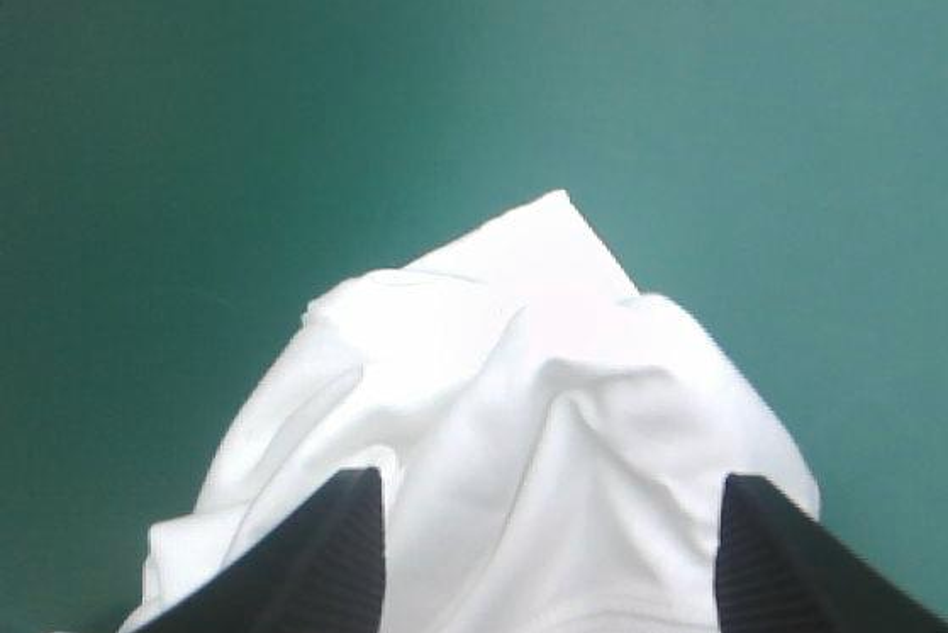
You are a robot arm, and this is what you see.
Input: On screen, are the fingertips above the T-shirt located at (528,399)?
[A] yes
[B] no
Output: B
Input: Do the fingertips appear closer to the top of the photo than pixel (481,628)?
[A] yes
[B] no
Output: A
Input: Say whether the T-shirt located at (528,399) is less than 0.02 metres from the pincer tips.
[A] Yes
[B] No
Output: B
